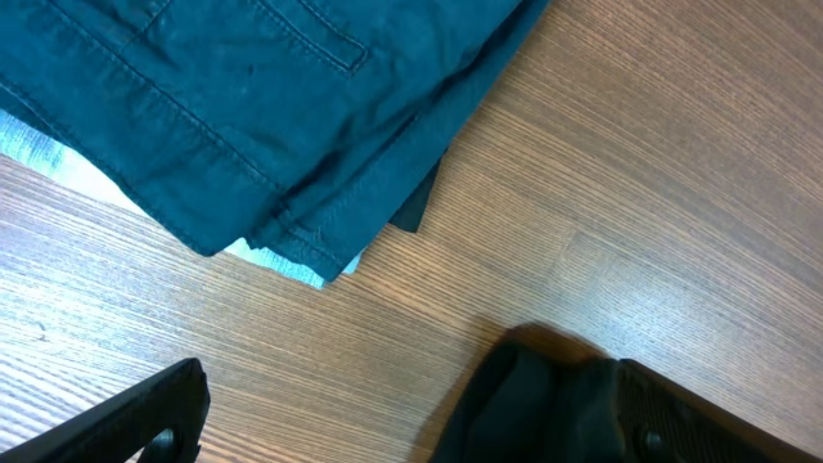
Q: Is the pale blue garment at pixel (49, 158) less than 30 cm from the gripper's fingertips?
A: yes
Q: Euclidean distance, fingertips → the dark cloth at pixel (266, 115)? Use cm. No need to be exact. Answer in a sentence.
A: The Euclidean distance from the gripper fingertips to the dark cloth at pixel (266, 115) is 12 cm.
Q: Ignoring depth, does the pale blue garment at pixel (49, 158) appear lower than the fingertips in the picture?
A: No.
